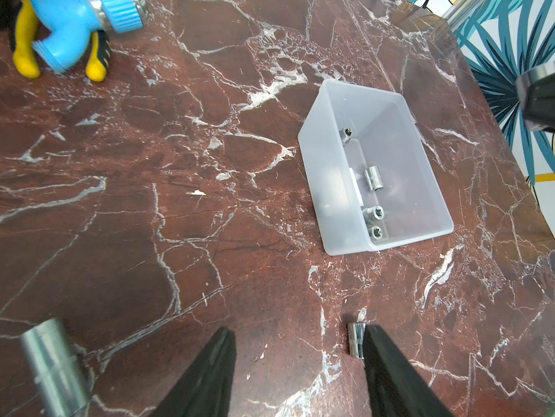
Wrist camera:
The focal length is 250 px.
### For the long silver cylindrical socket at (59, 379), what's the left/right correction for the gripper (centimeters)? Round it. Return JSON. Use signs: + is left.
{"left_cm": 13}

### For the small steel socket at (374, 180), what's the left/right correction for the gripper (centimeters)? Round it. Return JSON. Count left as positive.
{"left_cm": -9}

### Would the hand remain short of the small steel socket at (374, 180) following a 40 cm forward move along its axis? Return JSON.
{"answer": false}

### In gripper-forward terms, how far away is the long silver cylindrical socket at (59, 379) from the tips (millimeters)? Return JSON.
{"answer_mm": 13}

